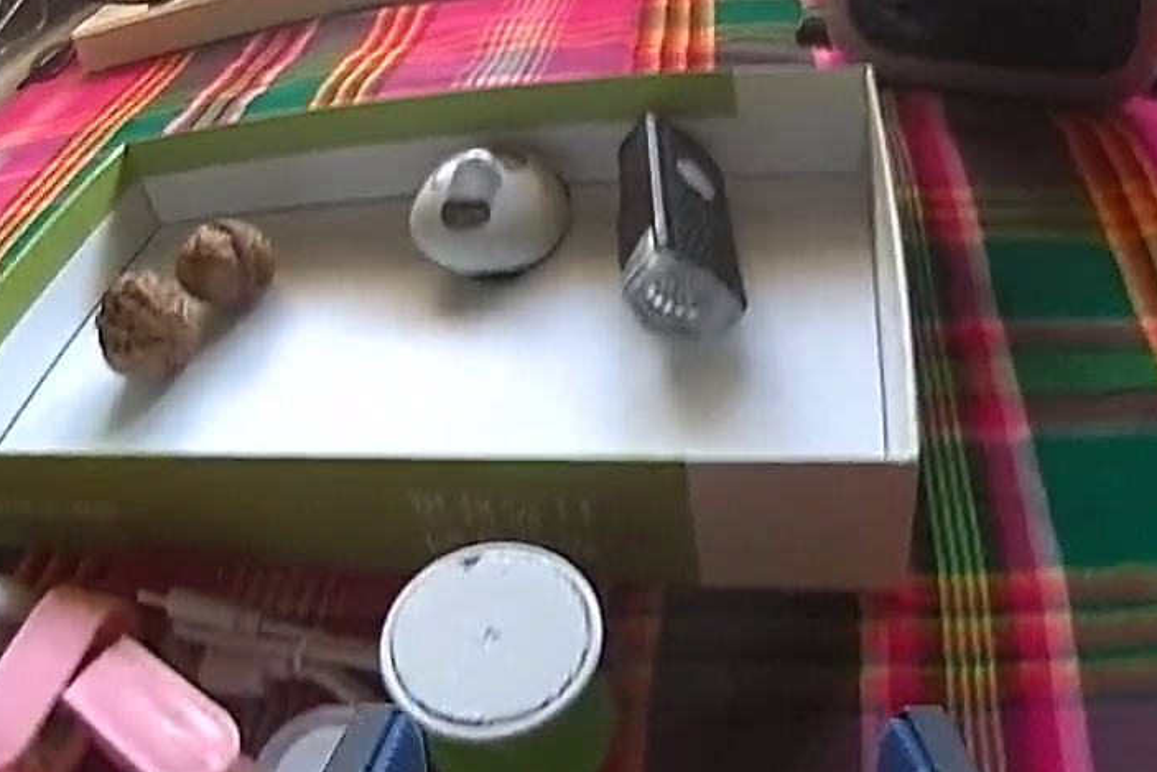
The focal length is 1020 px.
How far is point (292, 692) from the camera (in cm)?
18.4
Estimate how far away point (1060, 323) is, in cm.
22.6
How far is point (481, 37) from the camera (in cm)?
38.8
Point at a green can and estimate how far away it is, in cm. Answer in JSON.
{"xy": [509, 685], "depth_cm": 14.2}
